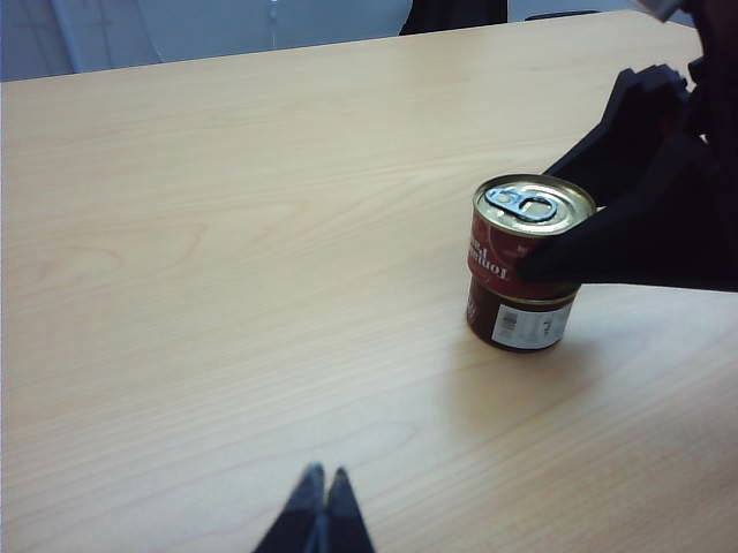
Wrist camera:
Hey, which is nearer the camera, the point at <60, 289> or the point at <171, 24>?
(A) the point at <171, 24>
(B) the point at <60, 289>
(B)
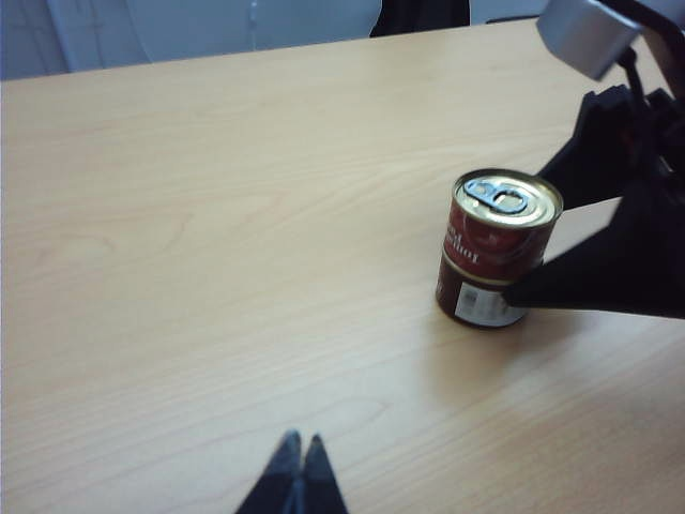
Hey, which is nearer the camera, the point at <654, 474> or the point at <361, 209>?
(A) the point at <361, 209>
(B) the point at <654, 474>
(B)
